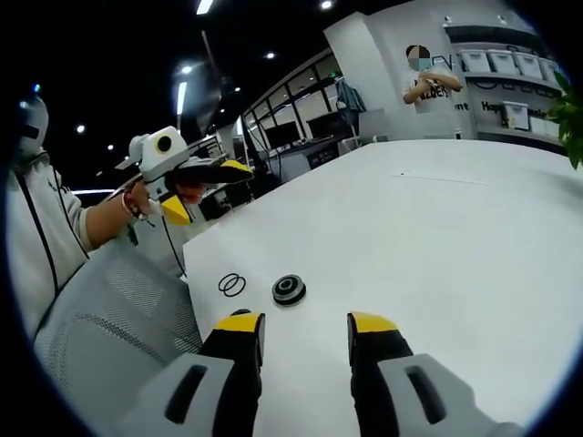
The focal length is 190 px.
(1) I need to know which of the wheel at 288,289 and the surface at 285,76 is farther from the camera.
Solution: surface at 285,76
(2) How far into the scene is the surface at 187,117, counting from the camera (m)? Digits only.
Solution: 3.55
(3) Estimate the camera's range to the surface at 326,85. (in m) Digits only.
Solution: 3.06
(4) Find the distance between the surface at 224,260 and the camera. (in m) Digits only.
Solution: 0.39
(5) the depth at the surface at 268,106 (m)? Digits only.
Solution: 4.49
